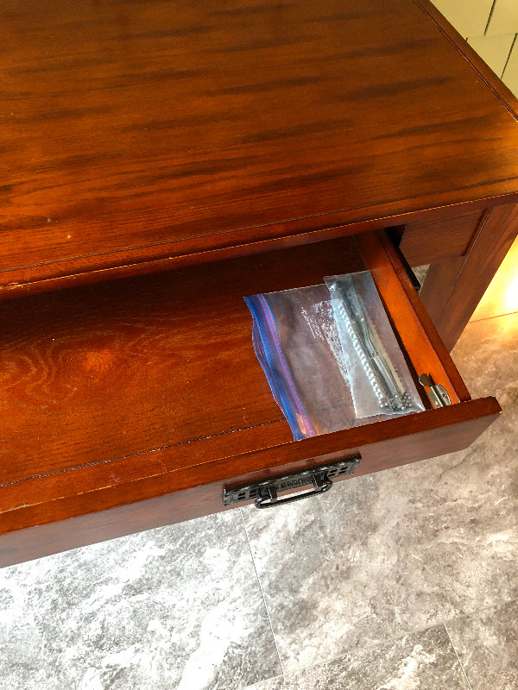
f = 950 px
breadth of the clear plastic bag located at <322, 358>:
15.9 cm
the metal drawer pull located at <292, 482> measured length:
12.3 cm
